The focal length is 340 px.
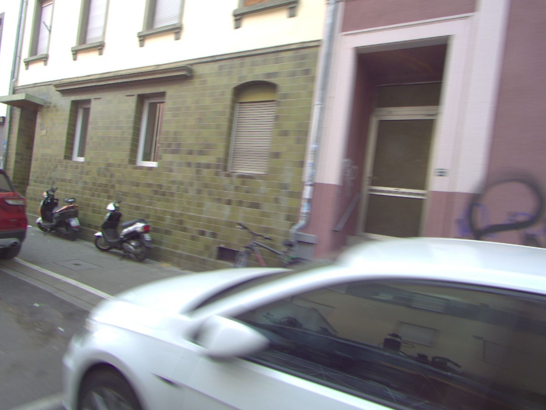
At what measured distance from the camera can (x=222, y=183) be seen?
6311 millimetres

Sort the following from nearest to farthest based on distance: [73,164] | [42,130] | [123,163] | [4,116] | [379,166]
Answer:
[379,166] < [123,163] < [73,164] < [42,130] < [4,116]

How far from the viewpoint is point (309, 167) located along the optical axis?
5533mm

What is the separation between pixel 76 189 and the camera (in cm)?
855

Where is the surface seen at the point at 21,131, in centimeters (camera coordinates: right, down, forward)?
(-797, -224, 1036)

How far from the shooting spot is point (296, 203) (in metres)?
5.54

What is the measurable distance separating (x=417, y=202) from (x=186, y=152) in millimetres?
4433

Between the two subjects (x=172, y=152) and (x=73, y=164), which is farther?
(x=73, y=164)

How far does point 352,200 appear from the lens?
20.1ft

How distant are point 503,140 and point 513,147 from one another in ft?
0.41

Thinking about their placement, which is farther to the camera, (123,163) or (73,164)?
(73,164)

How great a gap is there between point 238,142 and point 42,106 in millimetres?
7049

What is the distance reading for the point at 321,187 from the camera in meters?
5.40

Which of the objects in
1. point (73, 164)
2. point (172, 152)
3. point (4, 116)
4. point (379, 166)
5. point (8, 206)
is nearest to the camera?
point (8, 206)

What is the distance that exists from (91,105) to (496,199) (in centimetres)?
901

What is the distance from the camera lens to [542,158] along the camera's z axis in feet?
13.5

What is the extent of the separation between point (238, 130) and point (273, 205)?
5.76 ft

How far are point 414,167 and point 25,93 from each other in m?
11.3

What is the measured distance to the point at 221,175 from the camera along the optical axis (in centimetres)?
634

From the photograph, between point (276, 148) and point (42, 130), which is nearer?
point (276, 148)

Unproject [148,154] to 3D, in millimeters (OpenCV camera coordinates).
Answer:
(-3015, -1178, 8028)

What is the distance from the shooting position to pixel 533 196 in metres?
4.12

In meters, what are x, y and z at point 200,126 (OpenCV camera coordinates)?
(-1.44, -1.48, 6.66)
